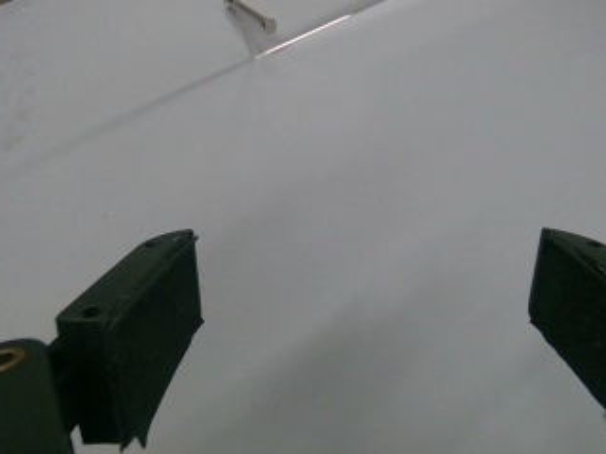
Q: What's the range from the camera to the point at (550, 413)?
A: The depth is 11.6 cm.
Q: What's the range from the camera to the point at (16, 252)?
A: The depth is 18.4 cm.
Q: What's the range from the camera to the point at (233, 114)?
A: The depth is 21.4 cm.
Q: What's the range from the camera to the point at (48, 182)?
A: The depth is 20.7 cm.
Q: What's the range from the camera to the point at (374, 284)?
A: The depth is 14.7 cm.
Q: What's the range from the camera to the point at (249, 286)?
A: The depth is 15.5 cm.
